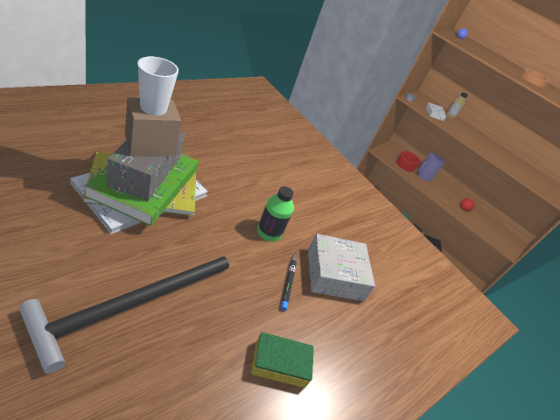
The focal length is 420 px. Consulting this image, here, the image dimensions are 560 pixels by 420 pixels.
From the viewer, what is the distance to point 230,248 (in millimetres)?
839

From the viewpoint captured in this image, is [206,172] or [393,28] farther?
[393,28]

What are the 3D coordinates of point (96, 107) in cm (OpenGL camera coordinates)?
(-44.9, 25.2, -103.1)

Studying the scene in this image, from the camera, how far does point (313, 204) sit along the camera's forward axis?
3.333 feet

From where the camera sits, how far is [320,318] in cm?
78.2

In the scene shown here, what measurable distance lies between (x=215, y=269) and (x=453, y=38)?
157.6 cm

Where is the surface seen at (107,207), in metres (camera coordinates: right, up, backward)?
(-0.328, 0.004, -0.799)

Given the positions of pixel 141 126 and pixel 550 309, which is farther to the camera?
pixel 550 309

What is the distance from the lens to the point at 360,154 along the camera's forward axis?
2.309 m

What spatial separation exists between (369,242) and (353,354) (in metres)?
0.302

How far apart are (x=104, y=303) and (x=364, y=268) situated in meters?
0.478

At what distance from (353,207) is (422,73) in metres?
1.262

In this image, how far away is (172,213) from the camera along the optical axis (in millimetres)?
838

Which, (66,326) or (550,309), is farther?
(550,309)

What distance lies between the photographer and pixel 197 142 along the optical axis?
1.052 m

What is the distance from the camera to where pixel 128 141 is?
0.773 meters

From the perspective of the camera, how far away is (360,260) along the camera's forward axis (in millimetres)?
849
